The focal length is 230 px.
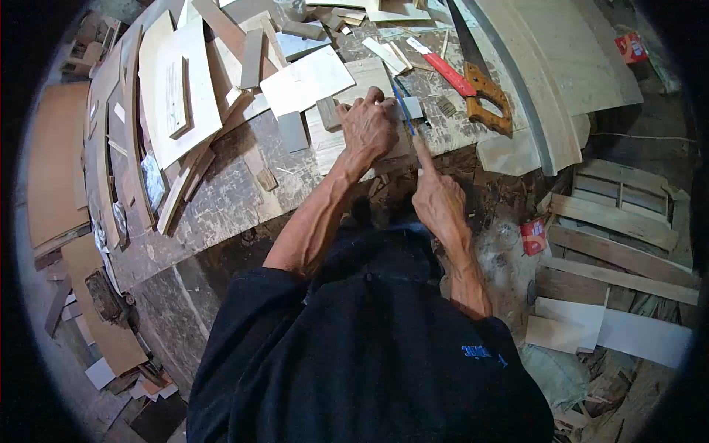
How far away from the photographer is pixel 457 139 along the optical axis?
418 millimetres

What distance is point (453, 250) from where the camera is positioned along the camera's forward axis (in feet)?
0.991

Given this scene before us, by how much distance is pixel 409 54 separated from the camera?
382 millimetres

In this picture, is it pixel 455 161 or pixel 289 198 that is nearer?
pixel 289 198

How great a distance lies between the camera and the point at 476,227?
1.355 m

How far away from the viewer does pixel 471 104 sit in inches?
15.03

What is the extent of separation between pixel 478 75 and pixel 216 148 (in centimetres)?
59.7

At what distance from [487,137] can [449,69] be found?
0.166 metres

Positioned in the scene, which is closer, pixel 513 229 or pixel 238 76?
pixel 238 76

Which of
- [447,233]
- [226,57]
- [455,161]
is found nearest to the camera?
[447,233]

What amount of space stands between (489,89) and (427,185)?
0.296 meters

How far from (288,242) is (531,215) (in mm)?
1674

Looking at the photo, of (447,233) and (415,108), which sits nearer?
(447,233)

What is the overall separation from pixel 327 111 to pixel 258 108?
159 millimetres

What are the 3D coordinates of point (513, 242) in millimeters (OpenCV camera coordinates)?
(1080, 163, 1360)

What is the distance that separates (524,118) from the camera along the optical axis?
0.408 metres

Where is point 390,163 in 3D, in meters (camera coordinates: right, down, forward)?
(0.054, -0.109, 0.425)

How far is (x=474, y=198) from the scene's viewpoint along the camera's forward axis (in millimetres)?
1327

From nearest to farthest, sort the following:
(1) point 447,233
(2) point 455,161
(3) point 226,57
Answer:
(1) point 447,233 → (3) point 226,57 → (2) point 455,161

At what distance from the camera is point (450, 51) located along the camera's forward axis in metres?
0.380

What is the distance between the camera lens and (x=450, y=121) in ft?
1.344

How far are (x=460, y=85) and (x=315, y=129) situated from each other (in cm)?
30.5

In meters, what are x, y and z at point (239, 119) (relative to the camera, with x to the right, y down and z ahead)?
(-0.261, -0.213, 0.397)
